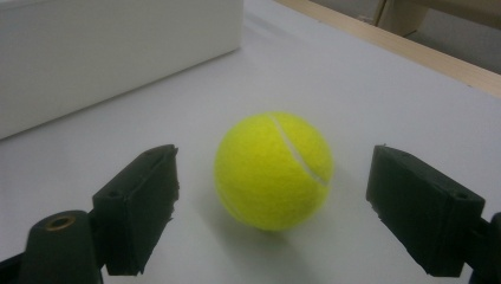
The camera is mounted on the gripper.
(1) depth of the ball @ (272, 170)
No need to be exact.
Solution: 12 centimeters from the camera.
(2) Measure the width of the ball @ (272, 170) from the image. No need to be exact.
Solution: Close to 6 centimeters.
